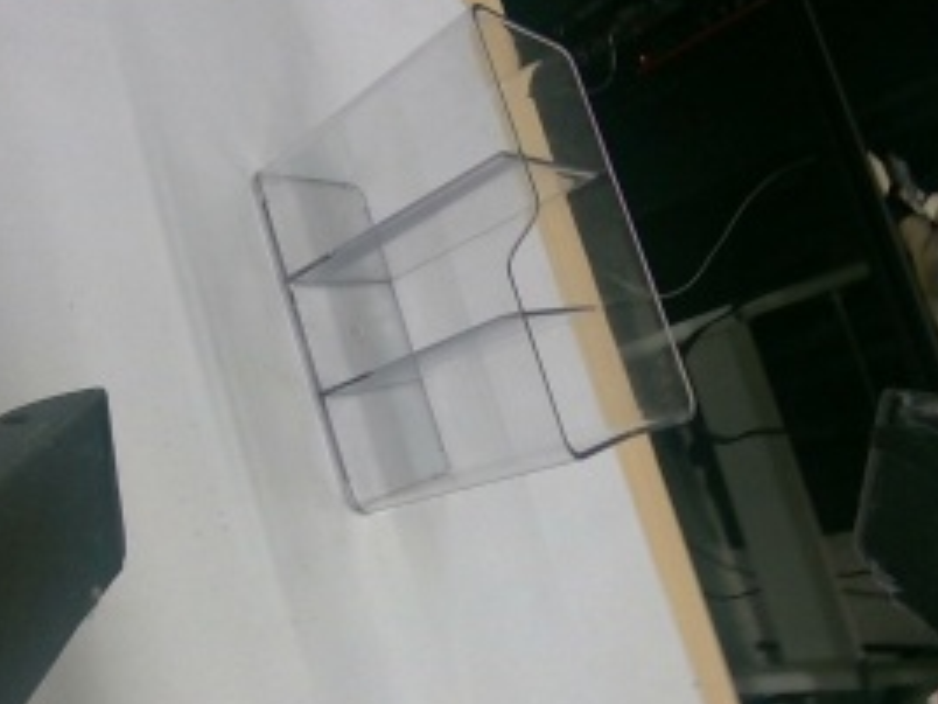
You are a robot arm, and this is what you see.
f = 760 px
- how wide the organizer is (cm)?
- 11.7 cm.
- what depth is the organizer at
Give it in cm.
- 21.4 cm.
